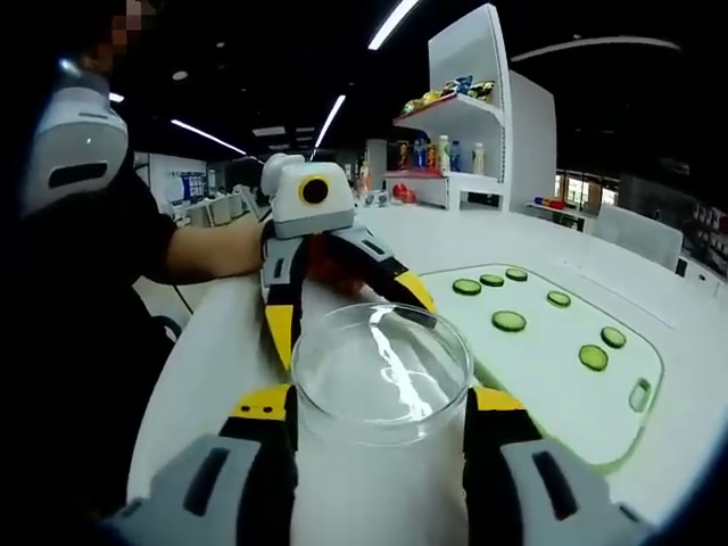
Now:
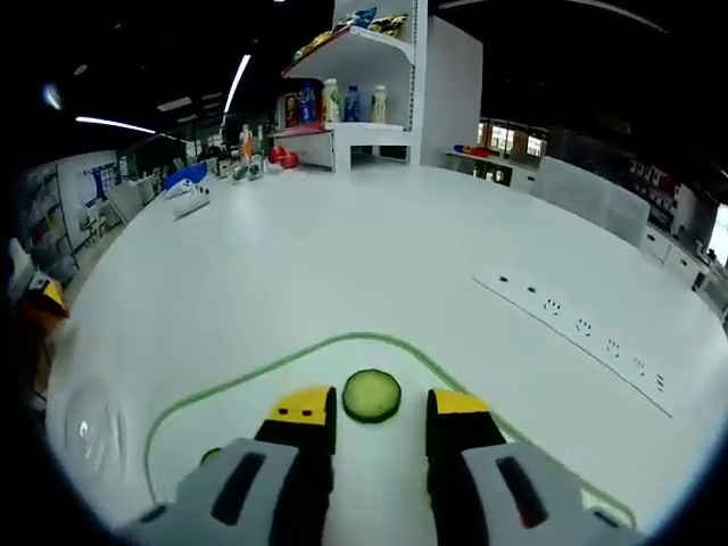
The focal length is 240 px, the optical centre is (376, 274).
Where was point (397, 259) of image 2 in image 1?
[510, 250]
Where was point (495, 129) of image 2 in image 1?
[571, 181]
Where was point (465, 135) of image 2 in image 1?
[544, 188]
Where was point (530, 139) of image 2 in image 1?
[604, 191]
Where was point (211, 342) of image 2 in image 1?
[429, 263]
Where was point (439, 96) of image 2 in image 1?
[520, 149]
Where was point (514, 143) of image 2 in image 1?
[589, 196]
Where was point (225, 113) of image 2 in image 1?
[316, 147]
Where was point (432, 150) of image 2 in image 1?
[517, 201]
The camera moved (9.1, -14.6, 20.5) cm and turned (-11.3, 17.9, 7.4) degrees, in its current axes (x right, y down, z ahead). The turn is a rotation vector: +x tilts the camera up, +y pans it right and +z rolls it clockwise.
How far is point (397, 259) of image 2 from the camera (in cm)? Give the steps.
Match in image 1: (510, 250)
Lens distortion: too large to triangulate
Depth ≈ 26.0 cm
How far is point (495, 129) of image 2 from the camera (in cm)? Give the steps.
Match in image 1: (571, 181)
Lens distortion: too large to triangulate
Depth ≈ 424.3 cm
